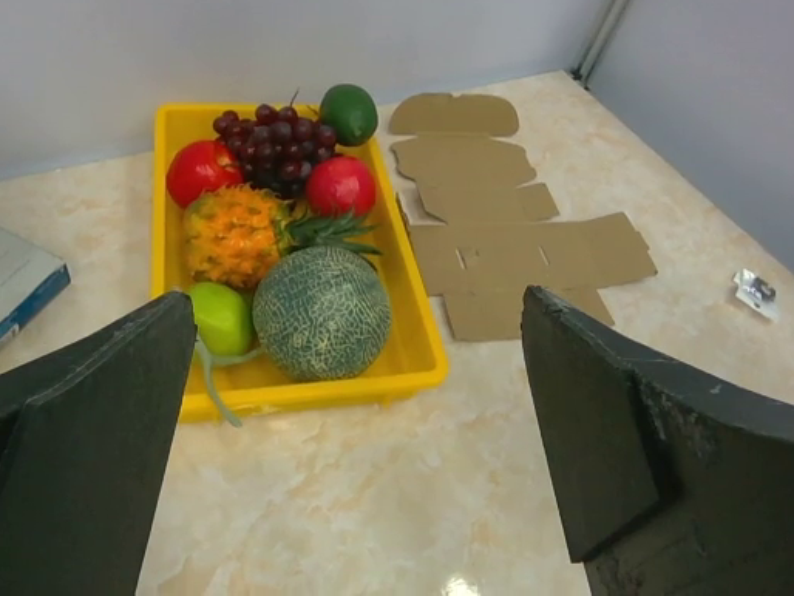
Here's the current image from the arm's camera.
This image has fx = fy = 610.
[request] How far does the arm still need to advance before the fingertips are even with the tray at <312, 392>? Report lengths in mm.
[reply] 127
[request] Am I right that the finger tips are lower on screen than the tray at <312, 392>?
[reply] no
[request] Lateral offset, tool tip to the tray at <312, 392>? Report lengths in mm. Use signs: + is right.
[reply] -33
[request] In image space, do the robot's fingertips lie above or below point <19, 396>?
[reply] above
